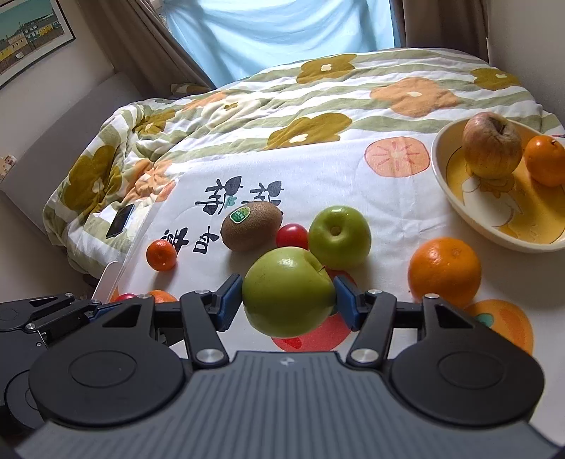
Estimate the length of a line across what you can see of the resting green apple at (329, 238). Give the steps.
Real size ≈ 5.0 cm
Edge pixels: (307, 238), (371, 238)
Size in pixels = 371 - 307 = 64 px
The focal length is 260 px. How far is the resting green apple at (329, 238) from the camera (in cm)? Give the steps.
Depth = focal length × real size / size in pixels = 260 × 5.0 / 64 = 20.3 cm
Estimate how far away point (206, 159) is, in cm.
81.1
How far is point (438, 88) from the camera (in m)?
0.688
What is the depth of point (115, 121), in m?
0.836
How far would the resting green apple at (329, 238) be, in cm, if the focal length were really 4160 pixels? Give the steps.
Depth = focal length × real size / size in pixels = 4160 × 5.0 / 64 = 325.0 cm
